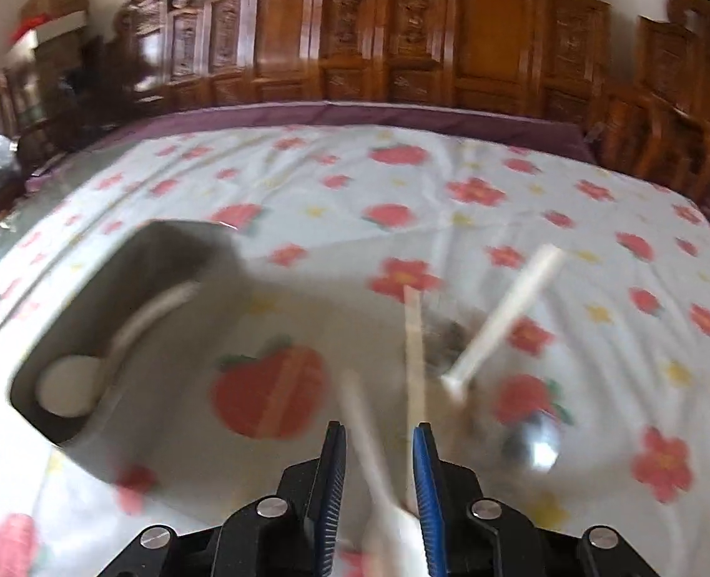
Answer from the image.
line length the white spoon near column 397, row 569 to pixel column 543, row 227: 345 mm
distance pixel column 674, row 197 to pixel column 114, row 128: 2012 mm
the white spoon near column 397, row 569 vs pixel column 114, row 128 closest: the white spoon near column 397, row 569
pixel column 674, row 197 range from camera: 444 mm
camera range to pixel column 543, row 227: 365 mm
